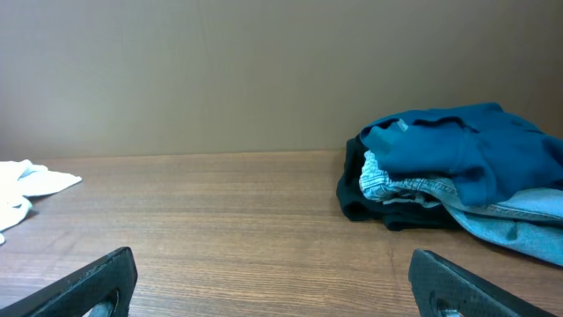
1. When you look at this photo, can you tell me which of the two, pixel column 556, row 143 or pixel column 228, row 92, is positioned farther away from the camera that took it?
Looks like pixel column 228, row 92.
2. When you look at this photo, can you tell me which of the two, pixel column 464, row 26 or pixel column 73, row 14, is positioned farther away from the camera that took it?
Looks like pixel column 73, row 14.
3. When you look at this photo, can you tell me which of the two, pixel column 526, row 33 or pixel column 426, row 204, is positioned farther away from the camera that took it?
Looks like pixel column 526, row 33.
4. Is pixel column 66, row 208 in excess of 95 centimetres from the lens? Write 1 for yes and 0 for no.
0
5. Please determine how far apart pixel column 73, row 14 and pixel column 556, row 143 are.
roughly 80.5 centimetres
